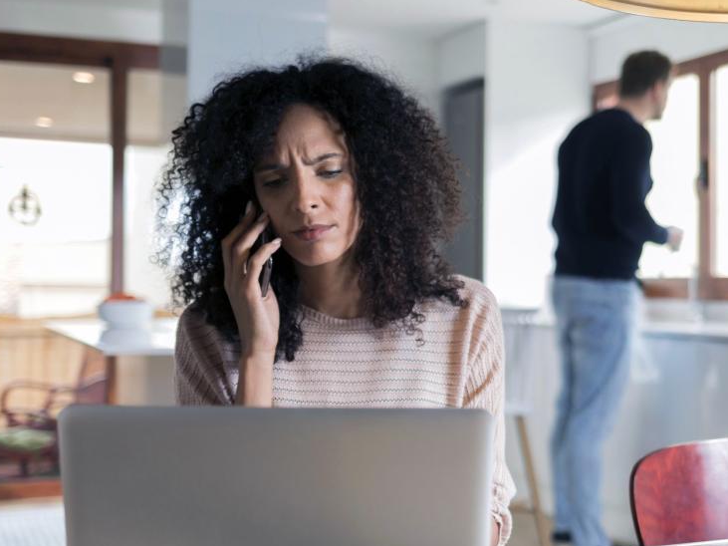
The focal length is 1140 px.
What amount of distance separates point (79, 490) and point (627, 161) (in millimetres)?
3023

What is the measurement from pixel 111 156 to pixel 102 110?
8.8 inches

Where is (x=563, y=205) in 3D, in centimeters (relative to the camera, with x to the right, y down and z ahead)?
(67, -23, 380)

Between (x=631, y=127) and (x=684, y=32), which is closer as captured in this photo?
(x=631, y=127)

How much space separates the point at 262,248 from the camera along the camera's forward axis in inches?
63.8

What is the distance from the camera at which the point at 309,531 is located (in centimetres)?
84

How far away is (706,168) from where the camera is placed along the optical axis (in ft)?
15.8

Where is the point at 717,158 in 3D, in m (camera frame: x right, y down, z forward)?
(1.51, -0.49, 4.80)

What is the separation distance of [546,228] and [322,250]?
4.15 meters

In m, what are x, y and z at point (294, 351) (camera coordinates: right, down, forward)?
(-0.10, 0.11, 1.67)

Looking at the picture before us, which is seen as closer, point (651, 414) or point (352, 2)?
point (651, 414)

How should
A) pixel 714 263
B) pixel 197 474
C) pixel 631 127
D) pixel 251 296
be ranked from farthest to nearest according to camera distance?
1. pixel 714 263
2. pixel 631 127
3. pixel 251 296
4. pixel 197 474

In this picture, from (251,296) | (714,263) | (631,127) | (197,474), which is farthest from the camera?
(714,263)

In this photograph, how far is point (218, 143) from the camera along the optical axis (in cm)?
170

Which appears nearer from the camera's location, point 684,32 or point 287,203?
point 287,203

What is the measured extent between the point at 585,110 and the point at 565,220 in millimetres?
2027

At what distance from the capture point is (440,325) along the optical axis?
172 cm

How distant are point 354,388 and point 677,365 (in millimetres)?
2467

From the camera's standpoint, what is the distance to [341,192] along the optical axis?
1.71 metres

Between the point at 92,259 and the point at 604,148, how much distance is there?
2809mm

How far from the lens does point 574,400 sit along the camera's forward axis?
3.80 m

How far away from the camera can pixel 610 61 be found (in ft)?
18.0

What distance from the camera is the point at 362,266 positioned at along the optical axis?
1.73m
